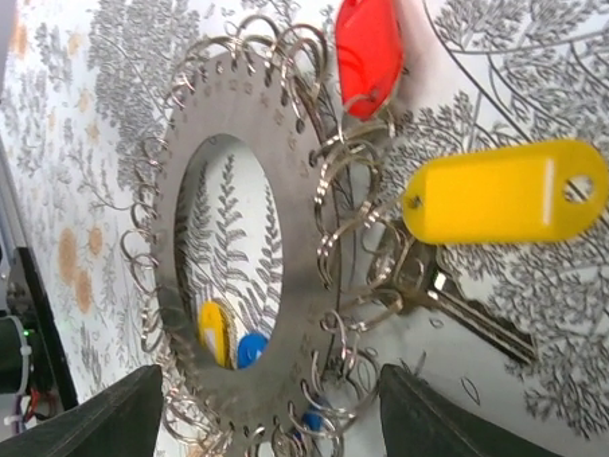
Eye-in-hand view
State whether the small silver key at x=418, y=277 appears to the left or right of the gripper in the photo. right
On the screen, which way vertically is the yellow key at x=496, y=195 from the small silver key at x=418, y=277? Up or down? up
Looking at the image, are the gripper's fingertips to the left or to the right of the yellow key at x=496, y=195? left
